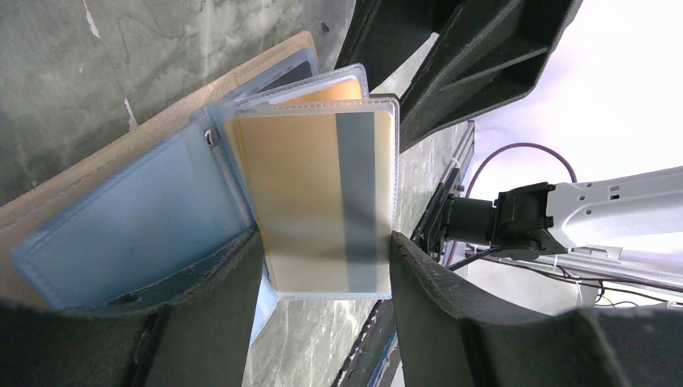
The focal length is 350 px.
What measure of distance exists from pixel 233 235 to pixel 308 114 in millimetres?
56

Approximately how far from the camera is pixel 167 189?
10.7cm

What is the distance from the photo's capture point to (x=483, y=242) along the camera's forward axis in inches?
18.03

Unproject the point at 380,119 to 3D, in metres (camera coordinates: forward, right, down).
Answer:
(0.114, 0.013, -0.025)

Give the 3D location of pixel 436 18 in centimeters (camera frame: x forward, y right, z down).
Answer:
(17.3, 4.8, -8.9)

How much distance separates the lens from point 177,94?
0.371ft

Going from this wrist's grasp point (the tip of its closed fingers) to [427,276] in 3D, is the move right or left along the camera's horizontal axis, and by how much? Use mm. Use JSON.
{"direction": "right", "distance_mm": 29}

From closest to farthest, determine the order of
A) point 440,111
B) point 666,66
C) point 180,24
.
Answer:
point 180,24 → point 440,111 → point 666,66

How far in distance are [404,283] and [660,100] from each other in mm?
670

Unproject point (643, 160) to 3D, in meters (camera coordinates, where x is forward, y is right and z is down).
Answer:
(0.589, 0.518, -0.060)

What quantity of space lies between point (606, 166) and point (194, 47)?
0.73m

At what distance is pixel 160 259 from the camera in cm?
10.6

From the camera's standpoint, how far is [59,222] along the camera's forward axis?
0.08 m

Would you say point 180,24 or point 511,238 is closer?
point 180,24

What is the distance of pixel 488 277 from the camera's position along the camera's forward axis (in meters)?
1.08

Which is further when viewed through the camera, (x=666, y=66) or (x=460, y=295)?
(x=666, y=66)

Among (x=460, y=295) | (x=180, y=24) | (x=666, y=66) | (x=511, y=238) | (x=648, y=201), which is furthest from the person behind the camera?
(x=666, y=66)

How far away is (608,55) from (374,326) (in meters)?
0.57

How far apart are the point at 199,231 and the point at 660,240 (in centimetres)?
88.4

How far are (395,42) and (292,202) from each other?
9.1 cm

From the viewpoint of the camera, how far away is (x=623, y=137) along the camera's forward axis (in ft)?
1.92

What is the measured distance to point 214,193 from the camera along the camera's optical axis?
0.12m

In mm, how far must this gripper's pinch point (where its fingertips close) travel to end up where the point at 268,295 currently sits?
38

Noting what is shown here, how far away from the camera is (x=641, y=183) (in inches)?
13.40

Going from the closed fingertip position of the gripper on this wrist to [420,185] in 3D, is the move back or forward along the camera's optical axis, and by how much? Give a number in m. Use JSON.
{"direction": "forward", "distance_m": 0.245}

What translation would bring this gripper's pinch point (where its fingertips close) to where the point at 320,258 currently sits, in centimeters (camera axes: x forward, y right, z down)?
(-0.5, -0.2, 0.8)
